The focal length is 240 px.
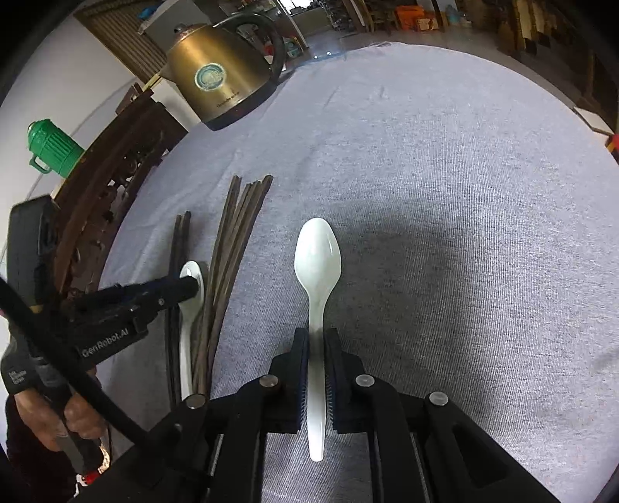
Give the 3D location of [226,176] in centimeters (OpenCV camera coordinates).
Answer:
(-9.8, -11.0, 24.2)

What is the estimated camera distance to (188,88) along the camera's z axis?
264 mm

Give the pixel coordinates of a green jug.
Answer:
(50,149)

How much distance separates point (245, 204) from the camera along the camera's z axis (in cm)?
19.9

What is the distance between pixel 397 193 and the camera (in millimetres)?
142

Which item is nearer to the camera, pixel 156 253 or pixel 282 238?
pixel 282 238

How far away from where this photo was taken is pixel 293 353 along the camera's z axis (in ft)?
0.321

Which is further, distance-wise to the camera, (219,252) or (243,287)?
(219,252)

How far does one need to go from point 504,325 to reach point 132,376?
0.324m

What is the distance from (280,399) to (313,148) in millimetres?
199

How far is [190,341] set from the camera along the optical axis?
167 millimetres

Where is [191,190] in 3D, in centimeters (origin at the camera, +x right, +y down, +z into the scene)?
(-16.0, -11.0, 27.2)

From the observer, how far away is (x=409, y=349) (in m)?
0.104

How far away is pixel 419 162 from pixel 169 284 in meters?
0.206

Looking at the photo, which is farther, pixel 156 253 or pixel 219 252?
pixel 156 253

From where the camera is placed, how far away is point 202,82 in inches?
10.16

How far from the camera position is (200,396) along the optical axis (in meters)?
0.067

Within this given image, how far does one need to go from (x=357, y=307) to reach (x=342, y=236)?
4.7 cm
